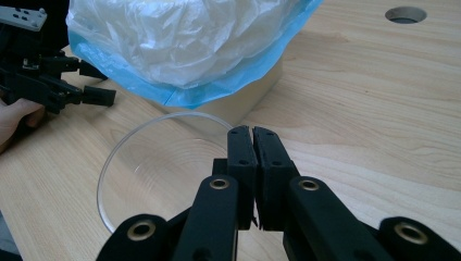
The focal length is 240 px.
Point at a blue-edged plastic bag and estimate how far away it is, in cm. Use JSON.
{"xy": [183, 50], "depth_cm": 15.3}
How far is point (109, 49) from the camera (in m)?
0.21
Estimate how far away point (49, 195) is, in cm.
25.8
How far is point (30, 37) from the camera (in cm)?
26.3
